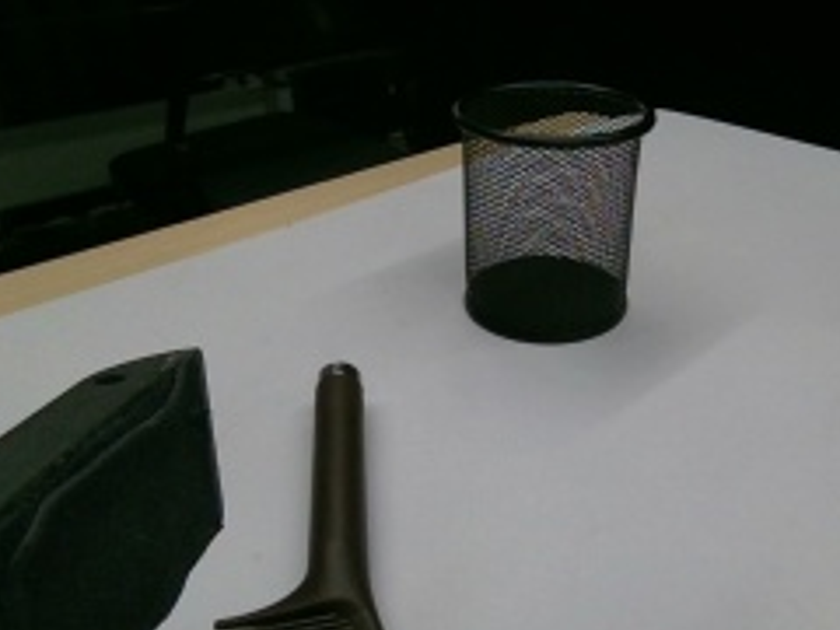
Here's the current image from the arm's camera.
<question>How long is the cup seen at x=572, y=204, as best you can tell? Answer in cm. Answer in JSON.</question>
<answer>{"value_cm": 13}</answer>
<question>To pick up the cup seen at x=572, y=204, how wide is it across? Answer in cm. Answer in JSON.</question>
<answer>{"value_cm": 7}</answer>
